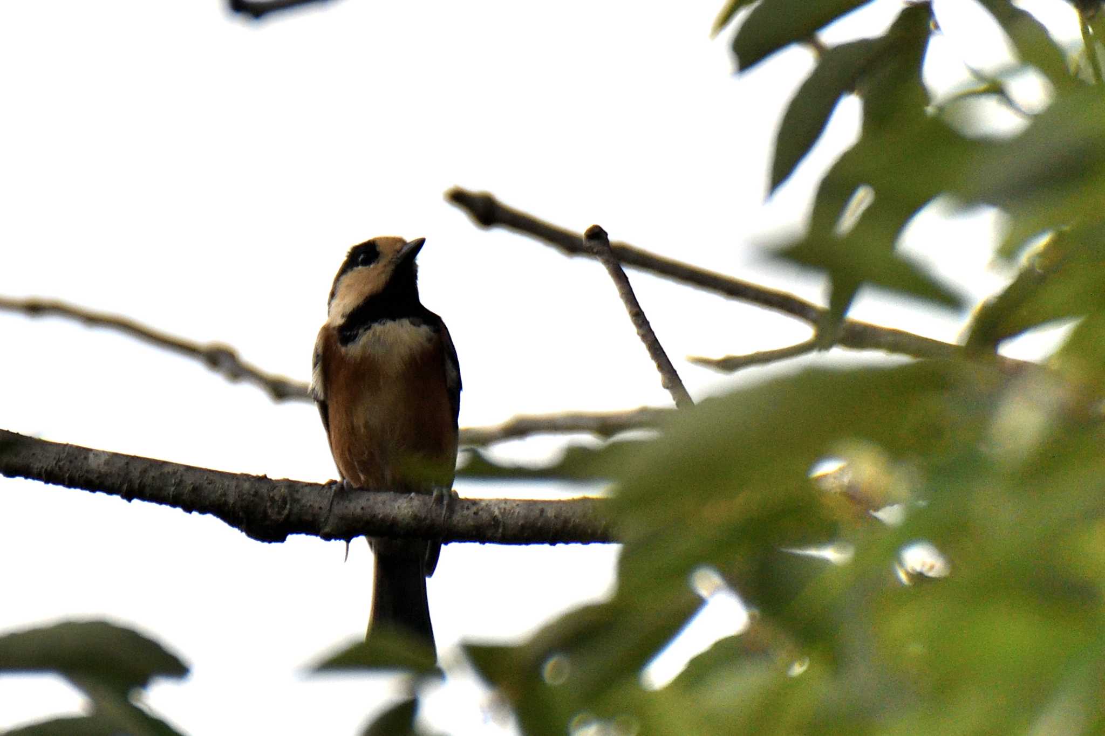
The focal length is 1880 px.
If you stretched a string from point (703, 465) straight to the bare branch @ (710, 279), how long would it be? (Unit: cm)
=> Roughly 22.1 cm in a straight line.
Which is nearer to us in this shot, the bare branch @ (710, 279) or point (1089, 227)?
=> Point (1089, 227), by the look of it.
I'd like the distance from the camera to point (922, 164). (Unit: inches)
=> The depth is 18.2 in.
